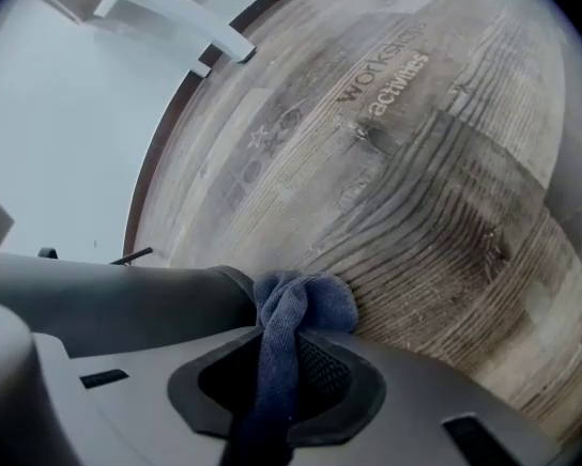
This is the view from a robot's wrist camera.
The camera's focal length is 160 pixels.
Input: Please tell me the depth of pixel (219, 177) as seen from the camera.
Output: 0.235 metres
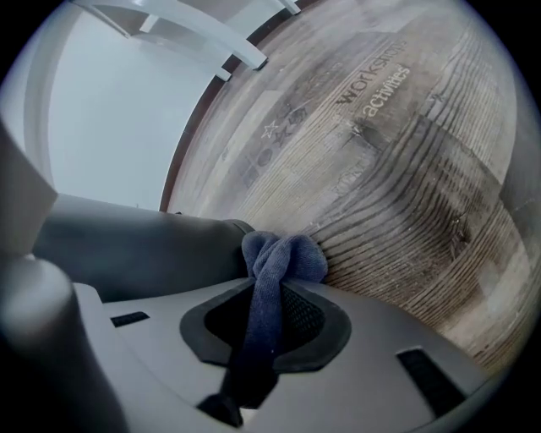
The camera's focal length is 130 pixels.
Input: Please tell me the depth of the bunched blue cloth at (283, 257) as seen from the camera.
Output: 0.102 metres
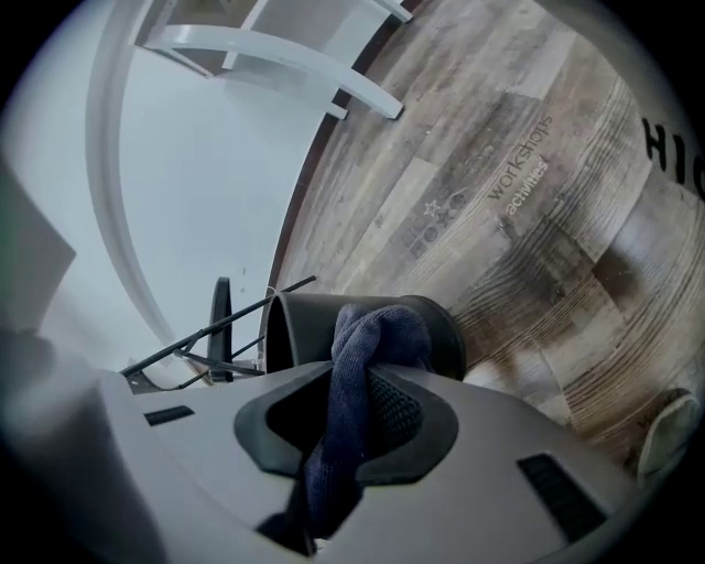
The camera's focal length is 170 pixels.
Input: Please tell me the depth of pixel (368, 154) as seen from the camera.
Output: 0.486 metres
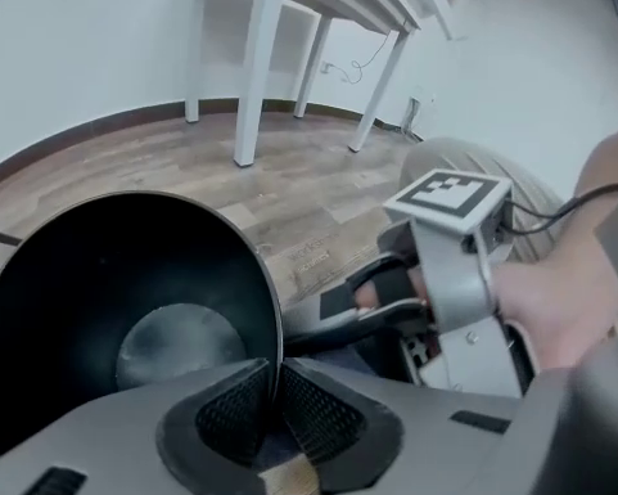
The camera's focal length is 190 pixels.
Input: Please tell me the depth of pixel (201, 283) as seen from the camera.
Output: 0.141 metres
